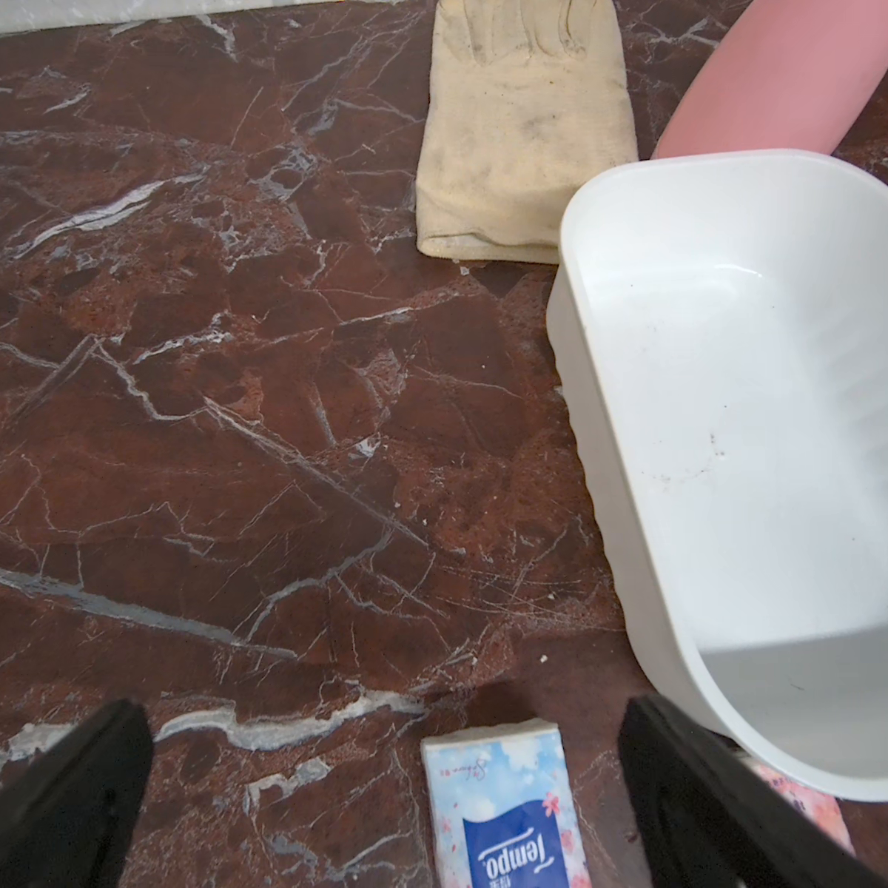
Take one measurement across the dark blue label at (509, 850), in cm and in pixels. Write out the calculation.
True size ≈ 3.2 cm
Edge pixels: (469, 857), (560, 842)
Size in the image = √((560 - 469)² + (857 - 842)²) = 92 px
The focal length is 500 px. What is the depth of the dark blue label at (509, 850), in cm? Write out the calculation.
Depth = focal length · true size / size in the image = 500 · 3.2 / 92 = 17.4 cm
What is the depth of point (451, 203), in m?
0.30
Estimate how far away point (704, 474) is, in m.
0.24
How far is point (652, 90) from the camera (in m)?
0.35
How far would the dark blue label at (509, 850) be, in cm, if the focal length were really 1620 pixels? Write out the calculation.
Depth = focal length · true size / size in the image = 1620 · 3.2 / 92 = 56.3 cm
